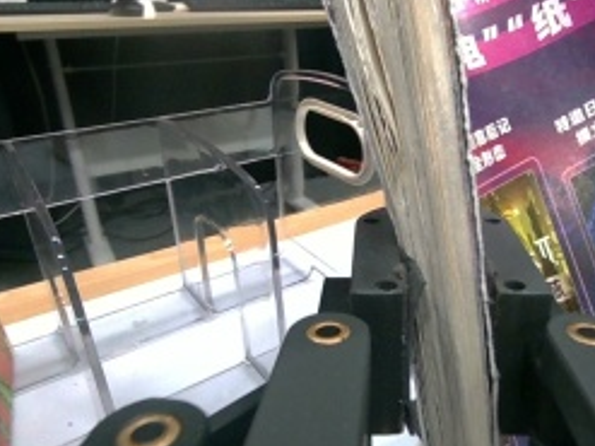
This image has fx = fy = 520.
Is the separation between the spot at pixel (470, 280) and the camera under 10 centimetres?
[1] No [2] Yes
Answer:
2
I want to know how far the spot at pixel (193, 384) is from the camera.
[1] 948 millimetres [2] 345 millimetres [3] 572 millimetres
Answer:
2
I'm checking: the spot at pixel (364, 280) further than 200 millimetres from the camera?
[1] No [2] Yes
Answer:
1
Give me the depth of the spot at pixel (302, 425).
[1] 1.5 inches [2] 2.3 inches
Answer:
2
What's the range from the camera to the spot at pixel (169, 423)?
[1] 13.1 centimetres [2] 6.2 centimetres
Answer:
2
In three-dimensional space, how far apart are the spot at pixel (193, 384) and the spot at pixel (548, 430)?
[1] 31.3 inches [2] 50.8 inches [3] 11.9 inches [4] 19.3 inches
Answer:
3
